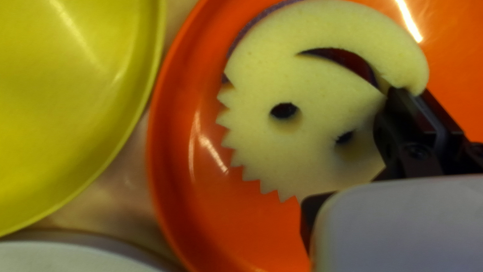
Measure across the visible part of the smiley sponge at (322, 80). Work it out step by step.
Real size ≈ 10.4 cm
Endpoints: (264, 193), (362, 5)
Apparent size = √((362 − 264)² + (193 − 5)²) = 212 px
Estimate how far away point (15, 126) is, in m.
0.168
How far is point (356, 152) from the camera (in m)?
0.162
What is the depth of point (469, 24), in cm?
19.1
